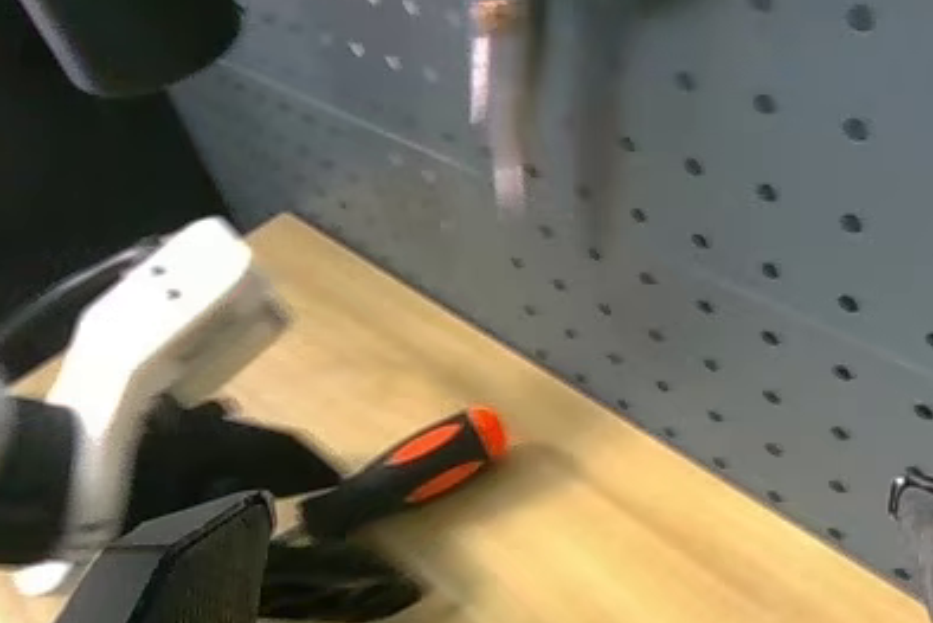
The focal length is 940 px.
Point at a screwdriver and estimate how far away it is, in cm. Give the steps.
Location: (429, 463)
Edges: (306, 526), (503, 427)
Size in the image = √((503 − 306)² + (526 − 427)²) = 220 px
Real size ≈ 8.5 cm
Depth = focal length × real size ÷ size in the image = 940 × 8.5 ÷ 220 = 36.3 cm
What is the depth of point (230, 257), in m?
0.269
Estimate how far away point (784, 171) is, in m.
0.235
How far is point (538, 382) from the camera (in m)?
0.407
